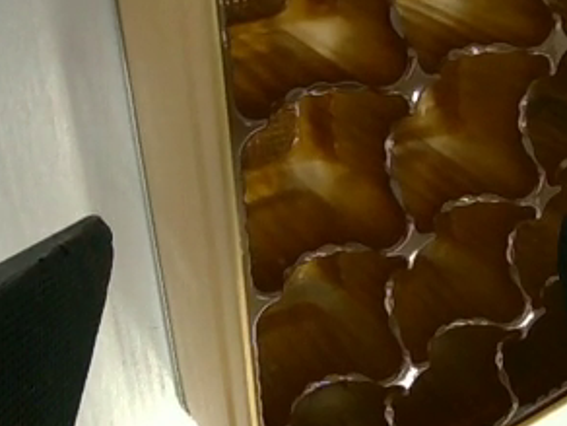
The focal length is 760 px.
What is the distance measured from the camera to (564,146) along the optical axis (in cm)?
22.8

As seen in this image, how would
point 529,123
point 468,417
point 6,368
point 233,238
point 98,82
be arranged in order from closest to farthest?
point 6,368
point 233,238
point 98,82
point 529,123
point 468,417

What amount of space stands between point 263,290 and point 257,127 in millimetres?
42

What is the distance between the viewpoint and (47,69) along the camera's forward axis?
0.590ft

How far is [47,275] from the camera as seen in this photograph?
12.2 cm

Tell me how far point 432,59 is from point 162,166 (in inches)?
2.81

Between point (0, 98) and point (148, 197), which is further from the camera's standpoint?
point (148, 197)

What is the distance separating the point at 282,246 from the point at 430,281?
65 mm

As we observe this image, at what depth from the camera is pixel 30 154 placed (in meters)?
0.188

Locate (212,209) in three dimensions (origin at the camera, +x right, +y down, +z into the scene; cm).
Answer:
(-1.5, -0.1, 16.7)

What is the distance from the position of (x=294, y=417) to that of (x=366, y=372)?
0.023 meters

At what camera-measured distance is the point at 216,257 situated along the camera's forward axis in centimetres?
17.5

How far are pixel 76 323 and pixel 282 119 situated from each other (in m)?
0.098

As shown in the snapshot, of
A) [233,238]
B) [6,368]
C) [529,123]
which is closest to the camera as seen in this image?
[6,368]

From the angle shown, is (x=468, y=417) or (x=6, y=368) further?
(x=468, y=417)

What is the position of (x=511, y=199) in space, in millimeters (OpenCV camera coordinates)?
(63, -4, 208)

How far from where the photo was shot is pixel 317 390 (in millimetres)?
217

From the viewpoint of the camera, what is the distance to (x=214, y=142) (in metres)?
0.154

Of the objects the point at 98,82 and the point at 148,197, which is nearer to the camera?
the point at 98,82

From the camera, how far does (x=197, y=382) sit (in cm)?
23.0

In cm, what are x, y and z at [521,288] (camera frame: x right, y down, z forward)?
(7.3, 2.3, 23.2)

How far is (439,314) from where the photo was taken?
0.761ft

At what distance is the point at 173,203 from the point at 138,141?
2.0 cm
